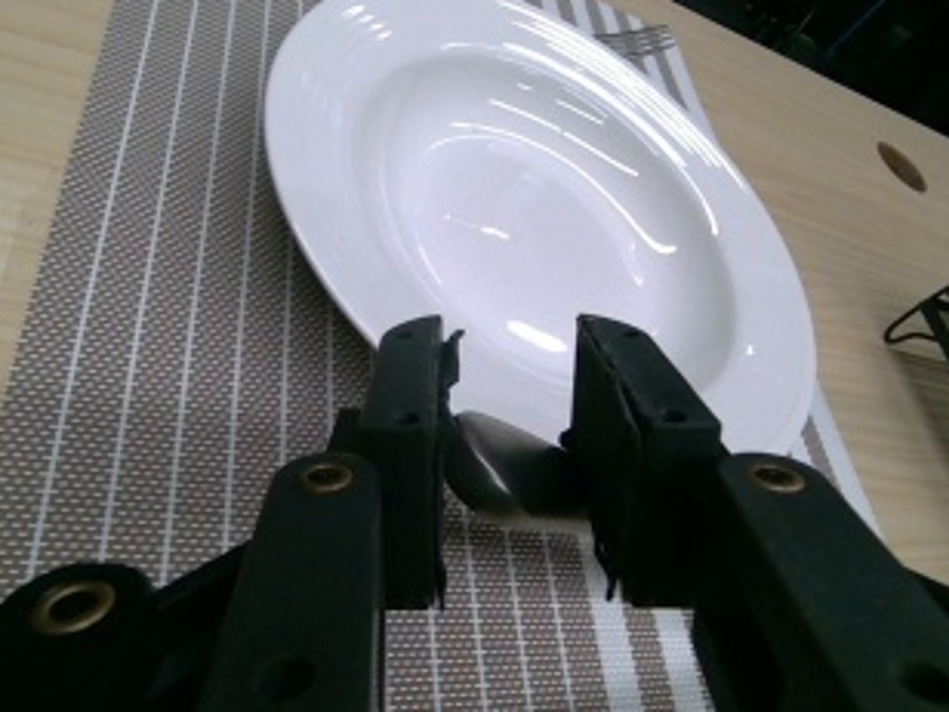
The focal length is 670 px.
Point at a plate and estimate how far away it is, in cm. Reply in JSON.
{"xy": [513, 195], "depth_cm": 26.0}
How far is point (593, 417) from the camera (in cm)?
9.6
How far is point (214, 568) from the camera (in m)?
0.068
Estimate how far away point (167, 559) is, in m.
0.147
